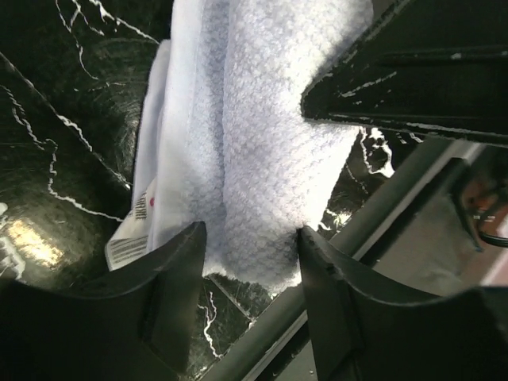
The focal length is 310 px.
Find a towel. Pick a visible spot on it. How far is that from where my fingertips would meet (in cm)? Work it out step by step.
Where the fingertips would meet: pixel (251, 233), depth ≈ 14.9 cm
Towel: pixel (230, 158), depth ≈ 14.3 cm
Forward = object depth - fingertip depth = 14.3 - 14.9 = -0.6 cm
Right of the fingertips ≈ -0.9 cm
Down from the fingertips ≈ -3.6 cm
Total distance = sqrt(forward^2 + right^2 + down^2) = sqrt((-0.6)^2 + (-0.9)^2 + (-3.6)^2) = 3.8 cm
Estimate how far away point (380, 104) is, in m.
0.114
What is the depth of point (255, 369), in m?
0.201
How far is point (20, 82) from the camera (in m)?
0.125
